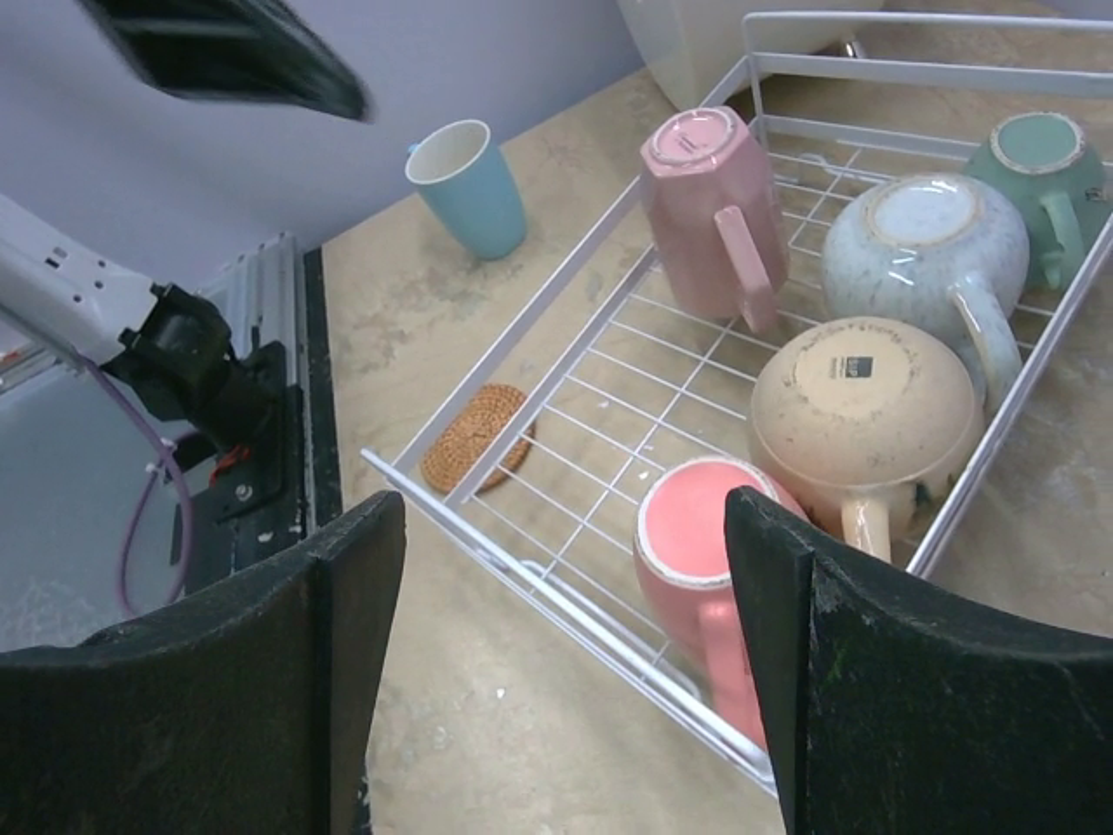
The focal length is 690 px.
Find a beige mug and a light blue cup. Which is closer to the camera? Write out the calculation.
Beige mug: pixel (866, 425), depth: about 27.7 cm
Light blue cup: pixel (458, 169), depth: about 61.8 cm
Comparison: 27.7 < 61.8
Answer: beige mug
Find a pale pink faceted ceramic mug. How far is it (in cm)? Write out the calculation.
Position in the image: (708, 195)
Opposite edges: (690, 109), (735, 315)
Size in pixels = sqrt((735 - 690)^2 + (315 - 109)^2) = 211 px
Physical size: about 12.8 cm
Depth = focal length * physical size / size in pixels = 690 * 12.8 / 211 = 41.9 cm
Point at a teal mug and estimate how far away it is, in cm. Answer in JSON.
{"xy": [1037, 157], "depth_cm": 35.2}
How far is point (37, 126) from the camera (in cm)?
66.2
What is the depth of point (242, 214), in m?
0.78
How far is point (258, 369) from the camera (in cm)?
67.5
